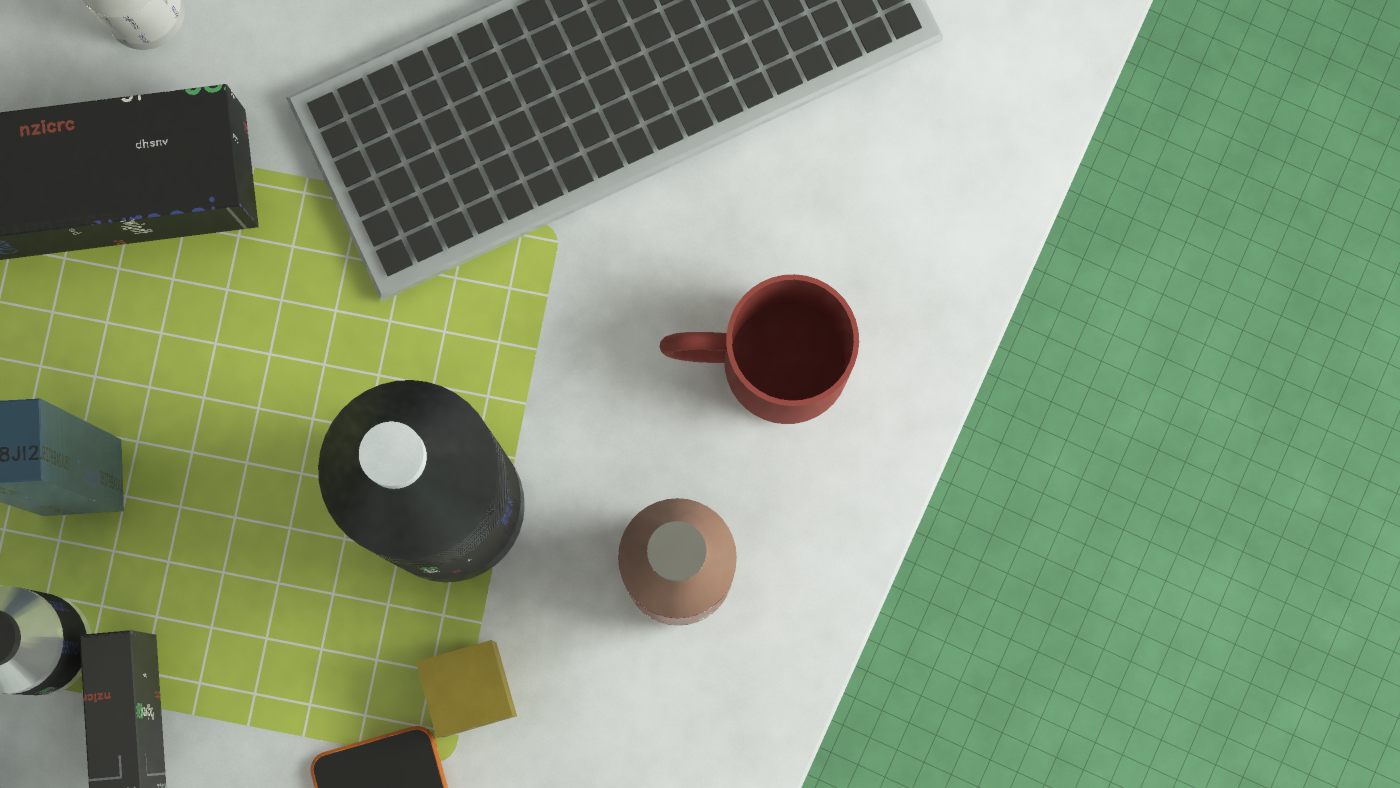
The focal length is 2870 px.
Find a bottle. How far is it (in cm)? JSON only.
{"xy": [677, 561], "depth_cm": 145.1}
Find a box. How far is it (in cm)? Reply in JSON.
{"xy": [57, 461], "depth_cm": 147.1}
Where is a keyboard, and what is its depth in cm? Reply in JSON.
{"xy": [567, 110], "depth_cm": 165.0}
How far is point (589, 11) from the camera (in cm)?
166.0
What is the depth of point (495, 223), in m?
1.642
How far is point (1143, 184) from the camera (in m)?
2.360
